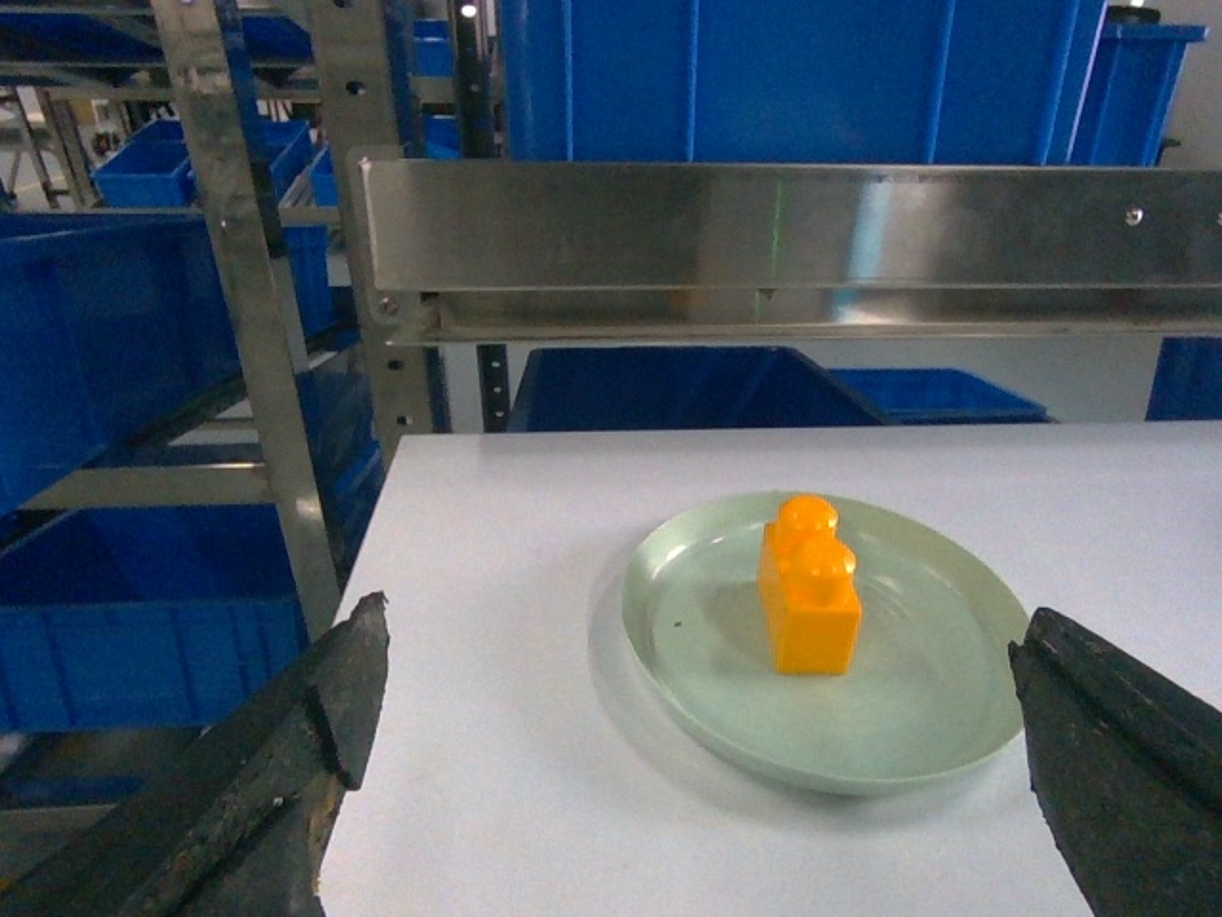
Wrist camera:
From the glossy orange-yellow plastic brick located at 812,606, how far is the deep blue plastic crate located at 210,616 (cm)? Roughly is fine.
73 cm
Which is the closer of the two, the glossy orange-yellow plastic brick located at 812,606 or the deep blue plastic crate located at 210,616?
the glossy orange-yellow plastic brick
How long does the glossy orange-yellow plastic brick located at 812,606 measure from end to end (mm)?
75 mm
